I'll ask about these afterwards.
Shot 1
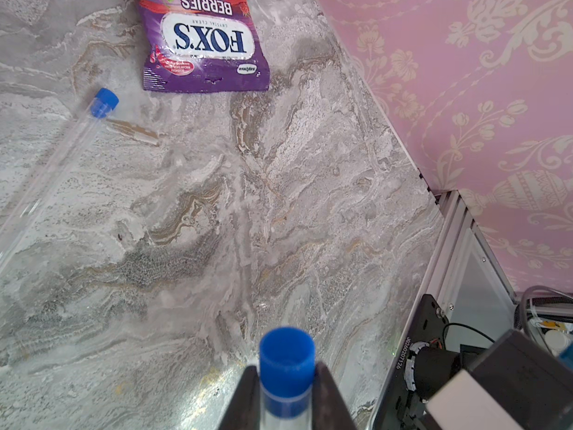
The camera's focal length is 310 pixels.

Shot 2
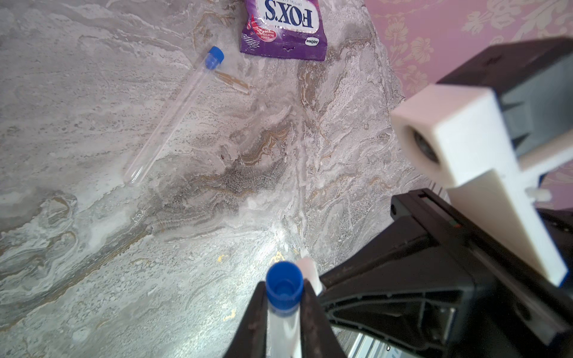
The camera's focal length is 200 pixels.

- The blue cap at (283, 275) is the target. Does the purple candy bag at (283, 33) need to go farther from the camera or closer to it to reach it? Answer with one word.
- closer
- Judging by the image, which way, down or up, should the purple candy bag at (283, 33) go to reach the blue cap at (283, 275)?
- down
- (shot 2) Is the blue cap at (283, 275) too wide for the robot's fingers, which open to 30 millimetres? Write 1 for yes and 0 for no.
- 0
